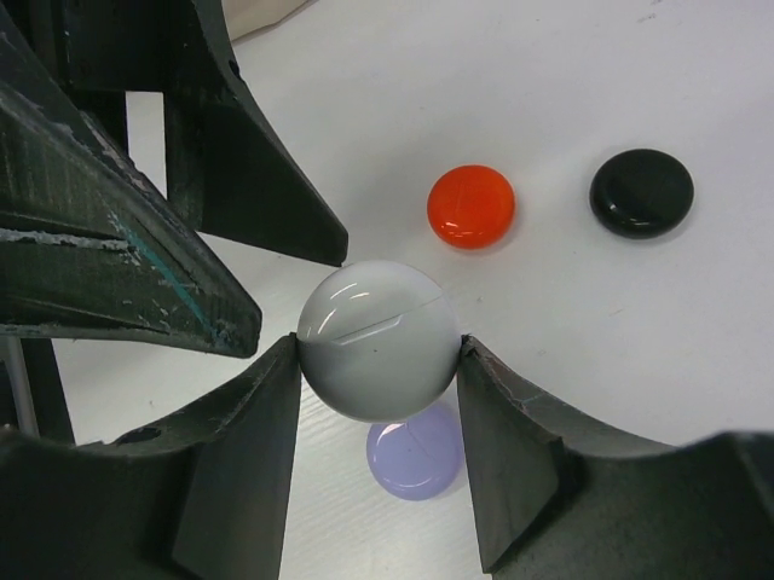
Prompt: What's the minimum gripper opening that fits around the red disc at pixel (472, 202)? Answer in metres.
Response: 0.048 m wide.

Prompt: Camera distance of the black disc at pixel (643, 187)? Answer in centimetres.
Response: Roughly 23.9 cm from the viewpoint.

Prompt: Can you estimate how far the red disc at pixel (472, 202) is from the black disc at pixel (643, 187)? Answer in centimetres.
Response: 8.7 cm

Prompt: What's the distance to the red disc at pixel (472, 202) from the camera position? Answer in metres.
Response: It's 0.258 m away.

